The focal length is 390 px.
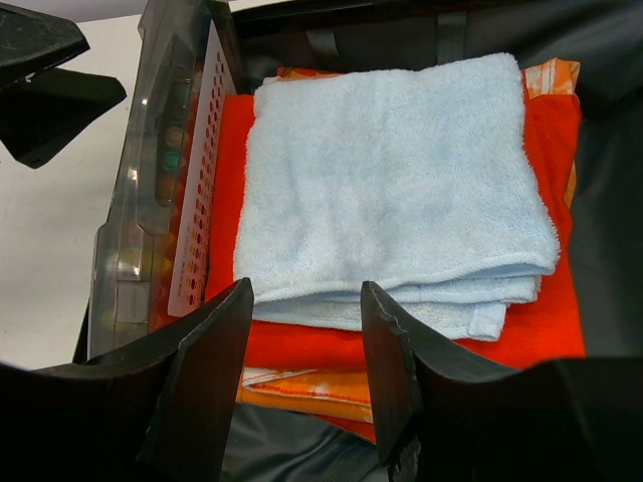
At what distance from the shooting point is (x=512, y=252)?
0.204 m

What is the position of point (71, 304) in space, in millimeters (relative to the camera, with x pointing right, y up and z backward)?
(-266, -62, -415)

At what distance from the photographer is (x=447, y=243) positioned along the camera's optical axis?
8.74 inches

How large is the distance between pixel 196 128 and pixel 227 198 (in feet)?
0.174

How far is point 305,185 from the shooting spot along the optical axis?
243mm

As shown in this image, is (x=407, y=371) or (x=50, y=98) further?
(x=50, y=98)

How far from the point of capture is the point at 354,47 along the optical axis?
1.129 ft

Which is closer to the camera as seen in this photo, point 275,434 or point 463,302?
point 463,302

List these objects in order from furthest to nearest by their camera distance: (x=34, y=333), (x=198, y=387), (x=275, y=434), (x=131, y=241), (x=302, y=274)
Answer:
(x=34, y=333) > (x=275, y=434) > (x=302, y=274) > (x=131, y=241) > (x=198, y=387)

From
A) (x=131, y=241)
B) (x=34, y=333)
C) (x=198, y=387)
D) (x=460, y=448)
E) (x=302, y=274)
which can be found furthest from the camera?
(x=34, y=333)

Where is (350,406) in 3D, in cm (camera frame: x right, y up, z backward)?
(1.8, -10.1, -24.9)

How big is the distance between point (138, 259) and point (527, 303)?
0.685 feet

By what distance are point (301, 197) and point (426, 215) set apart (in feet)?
0.246

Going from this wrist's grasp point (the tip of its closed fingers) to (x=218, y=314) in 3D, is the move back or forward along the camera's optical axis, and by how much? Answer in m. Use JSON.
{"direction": "back", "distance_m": 0.044}

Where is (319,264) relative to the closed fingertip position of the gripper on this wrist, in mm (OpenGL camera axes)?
(5, 7, -72)

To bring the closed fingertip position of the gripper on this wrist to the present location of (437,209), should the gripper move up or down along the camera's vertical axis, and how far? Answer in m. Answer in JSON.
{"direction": "up", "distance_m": 0.039}

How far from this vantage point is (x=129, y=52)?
1.758 ft

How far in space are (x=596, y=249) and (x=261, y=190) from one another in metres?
0.271

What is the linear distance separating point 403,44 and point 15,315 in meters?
0.485

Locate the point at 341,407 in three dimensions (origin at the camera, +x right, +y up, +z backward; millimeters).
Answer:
(12, -103, -252)

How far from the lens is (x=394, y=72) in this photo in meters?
0.261

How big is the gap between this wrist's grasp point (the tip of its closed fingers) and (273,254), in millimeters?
80

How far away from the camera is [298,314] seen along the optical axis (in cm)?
22.8

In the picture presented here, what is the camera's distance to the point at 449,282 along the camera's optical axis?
21.8 centimetres

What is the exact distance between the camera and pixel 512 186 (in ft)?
0.710

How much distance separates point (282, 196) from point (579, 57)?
10.53 inches

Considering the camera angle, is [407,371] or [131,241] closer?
[407,371]
